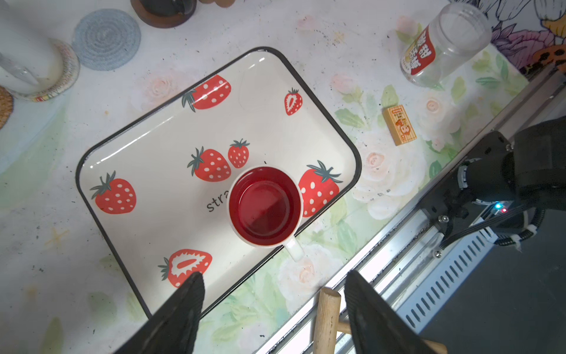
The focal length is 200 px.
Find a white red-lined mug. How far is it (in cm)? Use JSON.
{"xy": [264, 206], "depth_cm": 28.8}
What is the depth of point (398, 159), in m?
0.330
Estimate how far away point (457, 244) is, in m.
0.307
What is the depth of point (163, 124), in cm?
31.0
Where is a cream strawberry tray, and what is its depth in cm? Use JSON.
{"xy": [146, 171], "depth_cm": 29.4}
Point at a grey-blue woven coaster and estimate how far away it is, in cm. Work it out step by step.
Pixel: (106, 39)
Opposite edges: (77, 54), (137, 23)
Size in pixels = √((137 − 77)² + (54 − 23)²) = 68 px
Real size ≈ 10.6 cm
Distance from the camera = focal length × real size ÷ size in pixels = 200 × 10.6 ÷ 68 = 31.2 cm
